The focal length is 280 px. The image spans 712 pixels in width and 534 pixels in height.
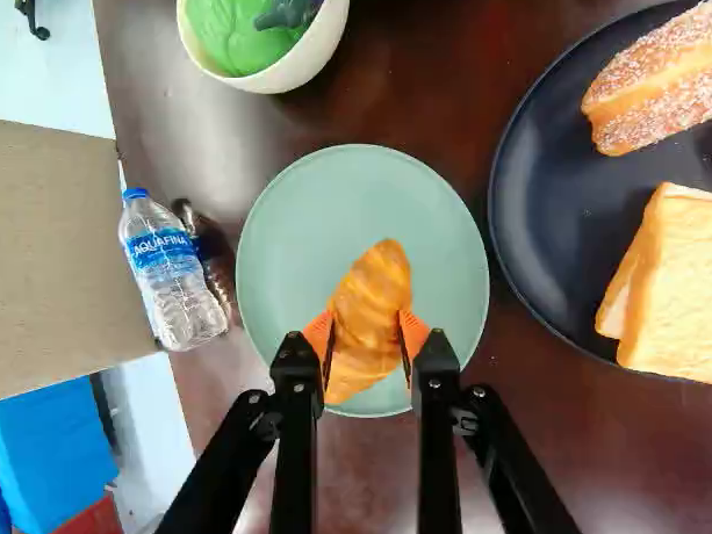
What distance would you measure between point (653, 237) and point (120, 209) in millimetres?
819

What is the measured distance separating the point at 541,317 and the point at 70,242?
744mm

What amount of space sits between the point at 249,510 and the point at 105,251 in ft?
1.79

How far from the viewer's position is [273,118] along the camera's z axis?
11.93 inches

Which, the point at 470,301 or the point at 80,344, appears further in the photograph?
the point at 80,344

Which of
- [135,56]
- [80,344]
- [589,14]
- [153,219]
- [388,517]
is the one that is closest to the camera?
[589,14]

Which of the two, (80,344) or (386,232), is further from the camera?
(80,344)

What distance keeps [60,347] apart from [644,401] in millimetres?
797

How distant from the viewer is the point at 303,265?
29.4cm

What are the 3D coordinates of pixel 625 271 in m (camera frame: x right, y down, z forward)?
(0.187, 0.003, 0.181)

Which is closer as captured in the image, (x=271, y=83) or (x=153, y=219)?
(x=271, y=83)

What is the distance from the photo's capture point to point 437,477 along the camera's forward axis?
0.09 meters

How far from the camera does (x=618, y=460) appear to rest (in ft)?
0.66

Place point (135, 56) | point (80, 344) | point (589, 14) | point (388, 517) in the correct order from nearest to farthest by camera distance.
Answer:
point (589, 14) → point (388, 517) → point (135, 56) → point (80, 344)

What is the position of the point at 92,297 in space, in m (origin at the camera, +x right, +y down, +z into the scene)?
(-0.500, 0.059, 0.541)

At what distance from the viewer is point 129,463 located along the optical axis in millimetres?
1725

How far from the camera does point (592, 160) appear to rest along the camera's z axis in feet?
0.65

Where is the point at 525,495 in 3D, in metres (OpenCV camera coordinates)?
(0.052, 0.070, 0.080)

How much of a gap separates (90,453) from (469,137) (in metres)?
2.33

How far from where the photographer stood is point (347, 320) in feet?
0.60

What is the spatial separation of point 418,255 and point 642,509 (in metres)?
0.27

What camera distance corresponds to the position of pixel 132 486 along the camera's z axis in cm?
173.2

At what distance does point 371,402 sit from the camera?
265mm
